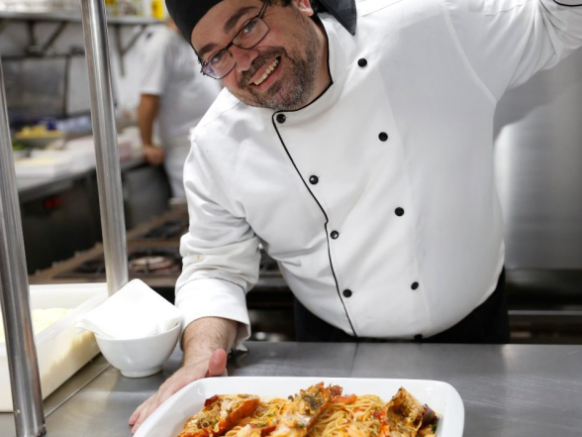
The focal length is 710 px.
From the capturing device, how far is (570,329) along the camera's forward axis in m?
2.57

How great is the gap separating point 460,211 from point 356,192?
0.90ft

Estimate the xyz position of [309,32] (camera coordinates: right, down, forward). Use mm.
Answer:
(43, -440, 1686)

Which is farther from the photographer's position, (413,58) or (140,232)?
(140,232)

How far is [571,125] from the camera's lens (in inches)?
104

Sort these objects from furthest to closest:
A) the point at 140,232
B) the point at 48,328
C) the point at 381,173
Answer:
the point at 140,232, the point at 381,173, the point at 48,328

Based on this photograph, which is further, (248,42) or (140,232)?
(140,232)

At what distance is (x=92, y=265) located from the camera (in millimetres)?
2878

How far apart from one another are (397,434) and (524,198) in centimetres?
180

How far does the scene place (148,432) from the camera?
45.2 inches

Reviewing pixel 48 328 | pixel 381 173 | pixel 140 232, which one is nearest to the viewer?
pixel 48 328

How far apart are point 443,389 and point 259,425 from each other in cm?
32

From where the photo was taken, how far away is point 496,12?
6.02 ft

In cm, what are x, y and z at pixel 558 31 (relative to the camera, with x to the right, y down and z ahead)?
(70, -49, 184)

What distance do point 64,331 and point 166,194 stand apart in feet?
12.3

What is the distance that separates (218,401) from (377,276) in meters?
0.65

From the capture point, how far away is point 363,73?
1759 mm

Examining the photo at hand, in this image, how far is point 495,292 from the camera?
6.62ft

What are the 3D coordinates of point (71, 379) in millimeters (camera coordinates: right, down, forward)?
(-482, 352, 1575)

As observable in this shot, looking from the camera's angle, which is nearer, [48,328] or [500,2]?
[48,328]

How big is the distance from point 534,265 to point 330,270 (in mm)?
1245

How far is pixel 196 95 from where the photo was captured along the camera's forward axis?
4556 mm

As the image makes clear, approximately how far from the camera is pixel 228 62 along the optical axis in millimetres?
1638
